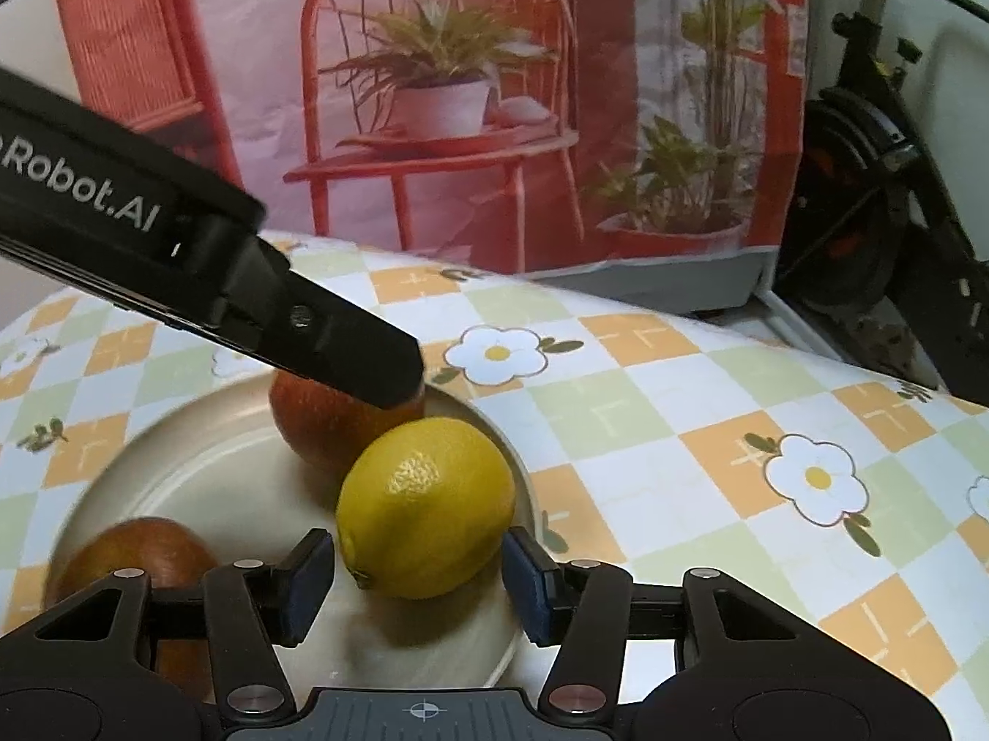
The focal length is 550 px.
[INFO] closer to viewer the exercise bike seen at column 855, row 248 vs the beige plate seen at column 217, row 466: the beige plate
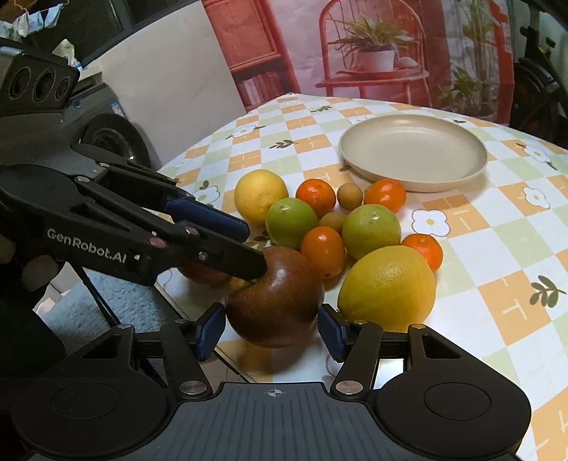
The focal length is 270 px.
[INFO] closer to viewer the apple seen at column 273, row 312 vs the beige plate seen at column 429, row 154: the apple
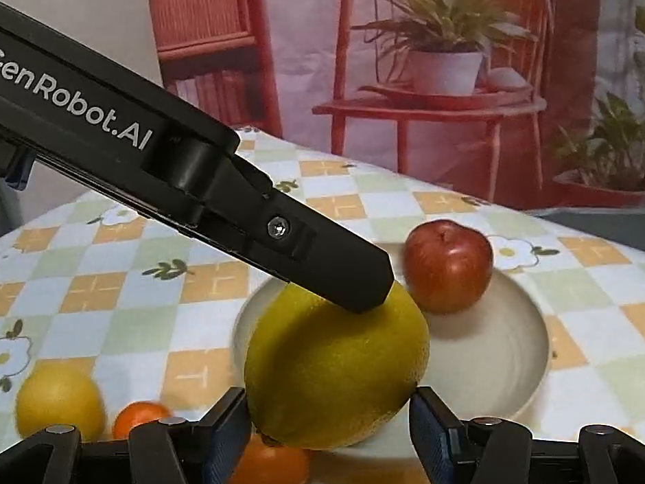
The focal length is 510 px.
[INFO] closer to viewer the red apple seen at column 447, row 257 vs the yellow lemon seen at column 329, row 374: the yellow lemon
